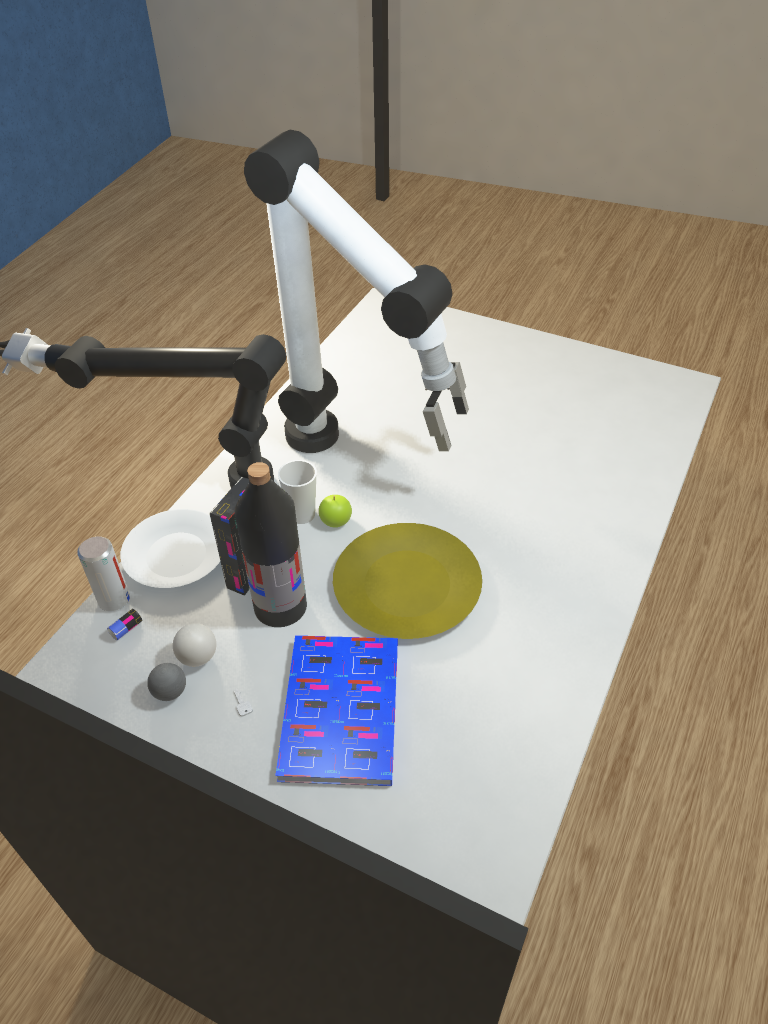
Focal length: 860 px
Input: Is the battery located at [124, 624] out past 200 centimeters from the camera?
Output: no
Input: camera distance: the bottle located at [271, 549] less than the plate located at [407, 580]?
Output: yes
Input: Tell me which of the surface at [723, 715] and the cup located at [303, 492] sits nearer to the lens.
Output: That's the cup located at [303, 492].
Input: Roughly how far is the battery located at [124, 624] from the cup located at [303, 492] in the actual scene?
Output: They're about 37 centimeters apart.
Input: I'm trying to figure out how much farther back the surface at [472, 594] is than the surface at [506, 758]. Any idea?
Output: That's about 19 centimeters.
Input: Which object lies further away from the lens, the surface at [700, 114] or the surface at [261, 424]?
Output: It would be the surface at [700, 114].
Input: Could you estimate how far the surface at [56, 873] is from the camera?
Output: 146 centimeters, roughly.
Input: What's the depth of the surface at [345, 595] in this frame?
Output: About 142 centimeters.
